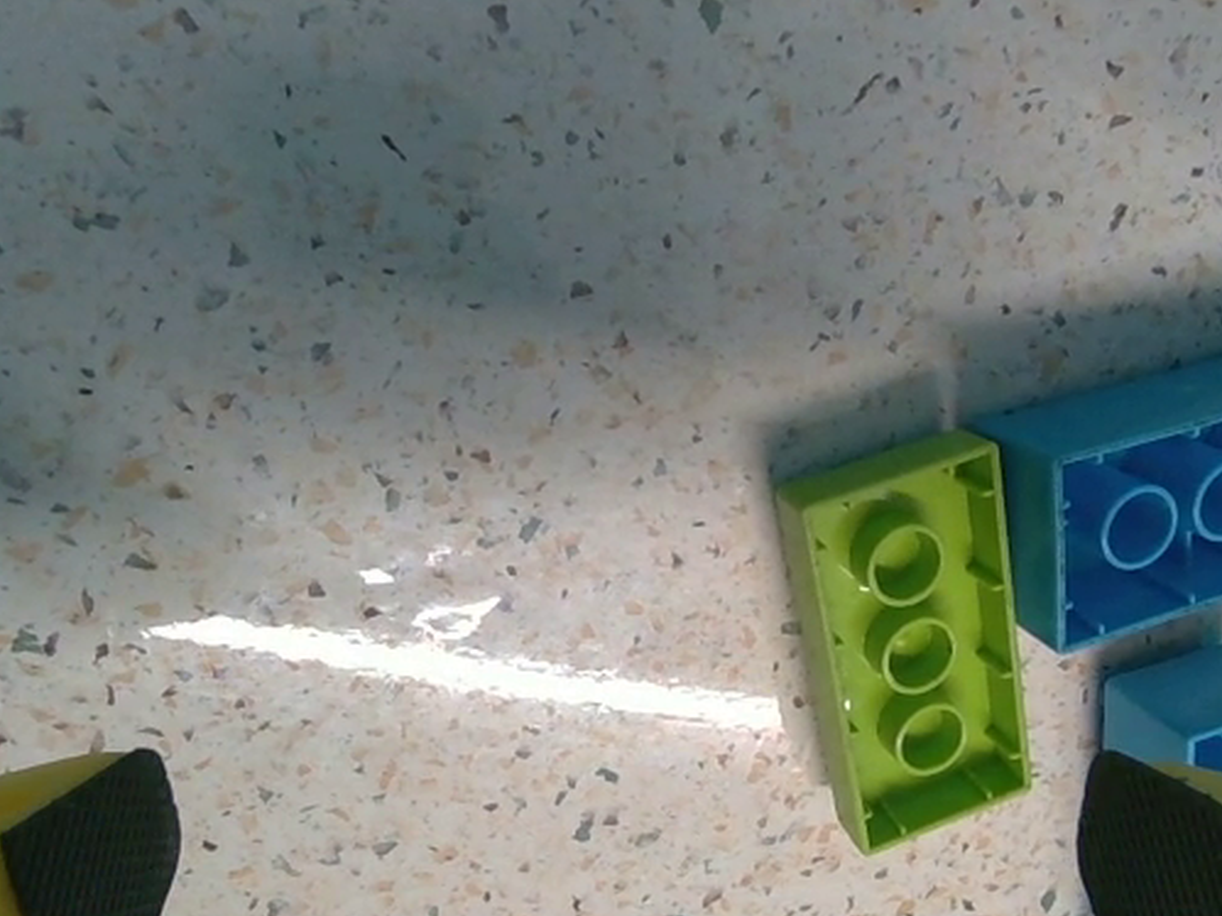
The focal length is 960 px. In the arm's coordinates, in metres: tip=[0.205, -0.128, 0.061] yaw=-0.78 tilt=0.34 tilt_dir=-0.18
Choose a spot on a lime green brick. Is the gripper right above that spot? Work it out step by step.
Lime green brick: pixel (909, 642)
Spot straight below the gripper: (530, 592)
Error right in the picture: about 0.059 m
Error up in the picture: about -0.012 m
Picture right, in the arm's axes = (cos(yaw), sin(yaw)) = (cos(-0.78), sin(-0.78)) = (0.711, -0.703)
Picture up, in the arm's axes = (-sin(yaw), cos(yaw)) = (0.703, 0.711)
Move = error right * picture right + error up * picture up = 0.059 * (0.711, -0.703) + (-0.012) * (0.703, 0.711) = (0.034, -0.050) m
New position = tip + move = (0.205, -0.128) + (0.034, -0.050) = (0.239, -0.178) m
Distance to move = sqrt(0.034^2 + (-0.050)^2) = 0.060 m
Lined up (within 0.02 m)? 0.060 >= 0.02, so no
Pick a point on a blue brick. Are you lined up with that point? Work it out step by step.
Blue brick: pixel (1203, 495)
Spot straight below the gripper: (530, 592)
Error right in the picture: about 0.103 m
Error up in the picture: about 0.013 m
Picture right, in the arm's axes = (cos(yaw), sin(yaw)) = (cos(-0.78), sin(-0.78)) = (0.711, -0.703)
Picture up, in the arm's axes = (-sin(yaw), cos(yaw)) = (0.703, 0.711)
Move = error right * picture right + error up * picture up = 0.103 * (0.711, -0.703) + 0.013 * (0.703, 0.711) = (0.082, -0.063) m
New position = tip + move = (0.205, -0.128) + (0.082, -0.063) = (0.287, -0.191) m
Distance to move = sqrt(0.082^2 + (-0.063)^2) = 0.103 m
Lined up (within 0.02 m)? 0.103 >= 0.02, so no
